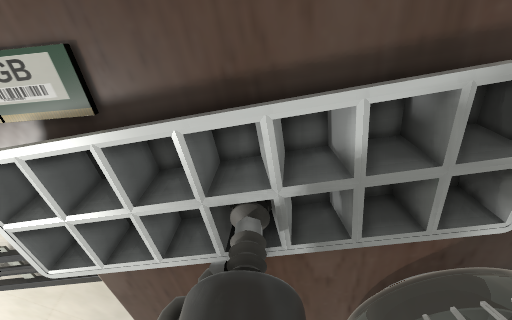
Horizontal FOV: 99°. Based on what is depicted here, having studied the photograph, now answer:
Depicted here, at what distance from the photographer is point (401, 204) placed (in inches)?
4.66

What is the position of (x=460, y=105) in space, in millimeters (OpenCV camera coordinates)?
(71, -19, 76)

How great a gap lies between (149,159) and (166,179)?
14mm

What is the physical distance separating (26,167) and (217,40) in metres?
0.095

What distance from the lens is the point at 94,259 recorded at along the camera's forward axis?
0.390 feet

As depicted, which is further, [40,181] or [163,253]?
[163,253]

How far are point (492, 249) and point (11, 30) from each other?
0.935 feet

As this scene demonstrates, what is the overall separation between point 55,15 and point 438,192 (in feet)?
0.567

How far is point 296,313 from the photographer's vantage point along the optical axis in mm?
62

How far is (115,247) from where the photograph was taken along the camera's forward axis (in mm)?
129

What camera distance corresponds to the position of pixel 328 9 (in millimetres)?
85

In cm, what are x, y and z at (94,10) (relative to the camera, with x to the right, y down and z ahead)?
(-6.4, -5.9, 8.7)

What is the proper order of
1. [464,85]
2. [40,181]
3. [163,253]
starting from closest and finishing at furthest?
[464,85]
[40,181]
[163,253]

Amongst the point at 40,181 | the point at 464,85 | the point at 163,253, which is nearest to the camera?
the point at 464,85

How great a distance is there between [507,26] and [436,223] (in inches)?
3.33

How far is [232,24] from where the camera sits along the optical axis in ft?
0.290

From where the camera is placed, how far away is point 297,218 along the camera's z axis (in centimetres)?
12.3

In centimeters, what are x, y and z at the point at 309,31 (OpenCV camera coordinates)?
(2.2, -5.2, 8.9)

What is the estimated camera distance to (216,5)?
86 millimetres

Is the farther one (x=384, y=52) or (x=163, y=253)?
(x=163, y=253)

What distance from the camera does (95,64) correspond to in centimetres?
9.7

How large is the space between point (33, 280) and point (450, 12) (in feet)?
5.673
